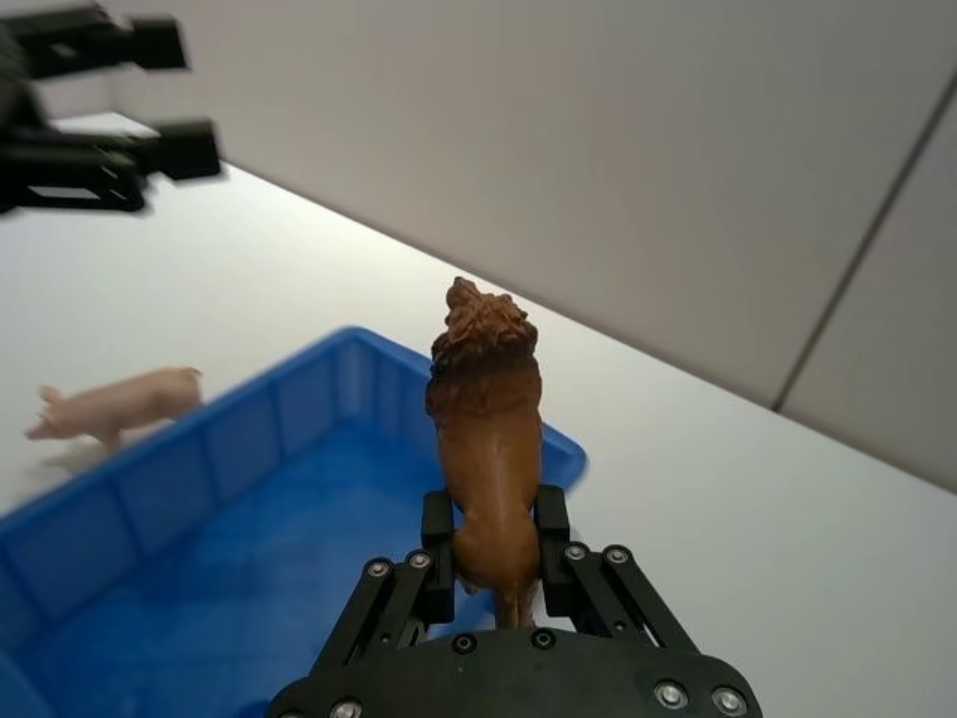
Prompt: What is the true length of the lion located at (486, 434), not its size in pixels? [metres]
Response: 0.079

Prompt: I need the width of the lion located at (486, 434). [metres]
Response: 0.028

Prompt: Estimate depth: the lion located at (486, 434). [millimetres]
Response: 160

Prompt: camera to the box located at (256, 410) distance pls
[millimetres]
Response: 332

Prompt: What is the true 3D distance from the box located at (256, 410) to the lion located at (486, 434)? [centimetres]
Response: 21.3

